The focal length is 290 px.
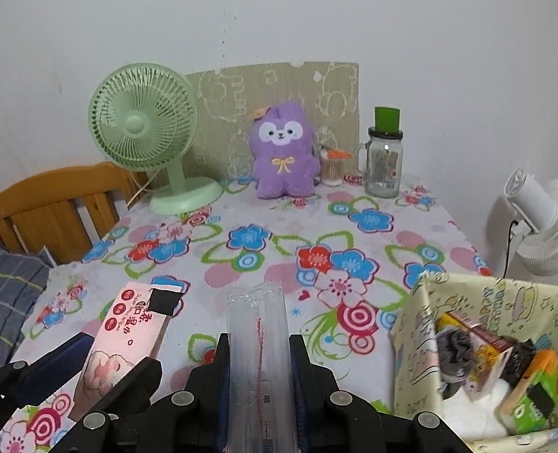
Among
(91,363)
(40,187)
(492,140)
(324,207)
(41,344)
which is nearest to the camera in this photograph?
(91,363)

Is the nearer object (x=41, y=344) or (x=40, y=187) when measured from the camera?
(x=41, y=344)

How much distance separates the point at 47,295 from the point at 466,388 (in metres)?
0.780

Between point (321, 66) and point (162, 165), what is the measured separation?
40.8cm

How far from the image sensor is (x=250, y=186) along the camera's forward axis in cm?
67.0

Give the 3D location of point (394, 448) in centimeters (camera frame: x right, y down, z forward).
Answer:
(3.3, 5.8, 5.6)

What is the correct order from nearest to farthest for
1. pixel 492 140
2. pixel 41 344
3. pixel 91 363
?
pixel 91 363 → pixel 41 344 → pixel 492 140

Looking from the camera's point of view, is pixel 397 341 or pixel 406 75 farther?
pixel 406 75

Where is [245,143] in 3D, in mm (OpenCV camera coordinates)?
(-79, -204, 686)

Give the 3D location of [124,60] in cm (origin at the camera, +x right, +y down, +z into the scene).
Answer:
(-37.2, -44.2, 56.9)

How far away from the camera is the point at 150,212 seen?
1.974 ft

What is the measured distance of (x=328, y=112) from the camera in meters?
0.636

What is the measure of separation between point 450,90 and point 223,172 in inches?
24.49

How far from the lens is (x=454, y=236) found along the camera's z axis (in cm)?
44.5

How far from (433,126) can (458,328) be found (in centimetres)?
60.4

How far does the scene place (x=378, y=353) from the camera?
26.4 cm

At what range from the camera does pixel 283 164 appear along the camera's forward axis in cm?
56.9

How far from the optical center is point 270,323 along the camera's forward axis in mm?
101

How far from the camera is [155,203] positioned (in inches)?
23.58

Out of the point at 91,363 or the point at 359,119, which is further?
the point at 359,119

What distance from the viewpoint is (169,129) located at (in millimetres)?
462

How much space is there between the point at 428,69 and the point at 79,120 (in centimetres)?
91.2

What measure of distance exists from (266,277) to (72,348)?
287 mm
